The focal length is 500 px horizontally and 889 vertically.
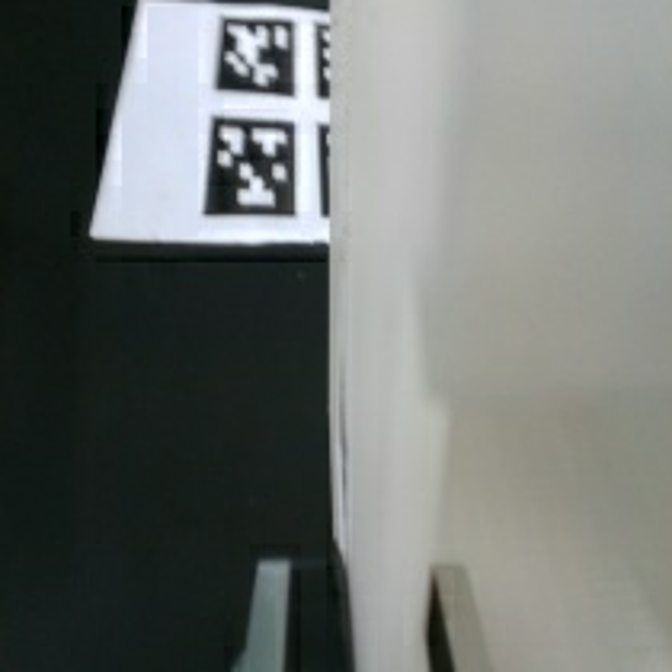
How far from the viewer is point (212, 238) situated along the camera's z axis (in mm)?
253

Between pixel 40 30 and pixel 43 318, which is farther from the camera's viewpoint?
pixel 40 30

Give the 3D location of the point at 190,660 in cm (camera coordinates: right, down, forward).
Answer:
(-5.0, 6.3, 17.4)

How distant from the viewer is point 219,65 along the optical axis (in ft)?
1.019

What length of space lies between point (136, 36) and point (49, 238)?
10.6 centimetres

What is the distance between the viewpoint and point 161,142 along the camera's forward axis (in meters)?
0.278

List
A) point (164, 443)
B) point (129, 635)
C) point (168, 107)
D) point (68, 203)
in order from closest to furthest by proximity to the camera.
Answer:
point (129, 635)
point (164, 443)
point (68, 203)
point (168, 107)

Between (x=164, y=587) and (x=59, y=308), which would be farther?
(x=59, y=308)

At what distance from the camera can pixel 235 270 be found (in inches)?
9.69

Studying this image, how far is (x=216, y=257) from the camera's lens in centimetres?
24.8

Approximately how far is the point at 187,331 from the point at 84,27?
161 mm

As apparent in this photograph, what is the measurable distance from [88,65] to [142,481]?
0.172 meters

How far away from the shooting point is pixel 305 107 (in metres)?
0.302

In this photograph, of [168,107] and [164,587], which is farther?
[168,107]

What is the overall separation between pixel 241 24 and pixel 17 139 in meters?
0.137

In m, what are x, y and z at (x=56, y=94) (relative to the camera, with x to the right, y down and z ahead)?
(-0.158, -0.077, 0.284)

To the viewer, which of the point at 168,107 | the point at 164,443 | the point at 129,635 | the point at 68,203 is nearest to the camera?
the point at 129,635

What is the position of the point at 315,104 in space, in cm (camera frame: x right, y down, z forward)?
(-1.3, -7.9, 30.5)

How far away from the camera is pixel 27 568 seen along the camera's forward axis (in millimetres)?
181

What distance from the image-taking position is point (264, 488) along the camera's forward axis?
0.664 feet

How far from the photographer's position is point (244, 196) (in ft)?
0.875

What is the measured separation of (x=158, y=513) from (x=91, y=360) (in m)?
0.055

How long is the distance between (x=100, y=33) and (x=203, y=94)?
0.239 feet
